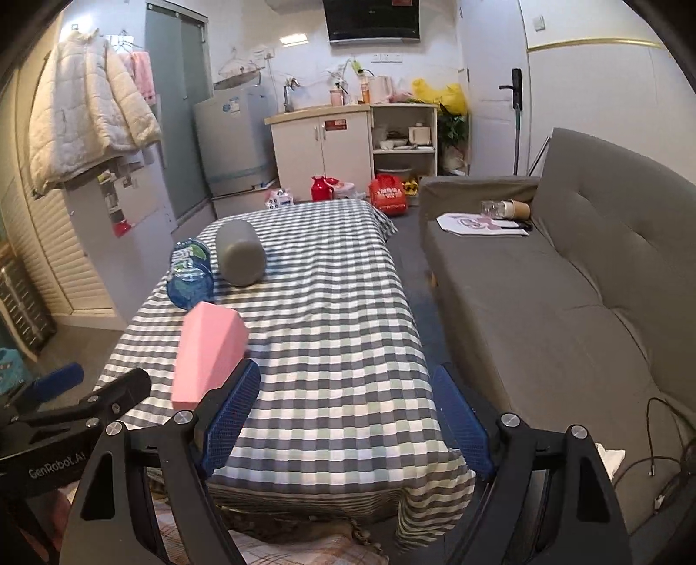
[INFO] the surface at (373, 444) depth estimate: 0.177 meters
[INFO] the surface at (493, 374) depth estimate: 0.451 meters
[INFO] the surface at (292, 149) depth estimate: 1.735 meters
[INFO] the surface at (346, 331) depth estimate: 0.273 meters
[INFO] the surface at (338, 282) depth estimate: 0.346 meters
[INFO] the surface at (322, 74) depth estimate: 1.670 meters
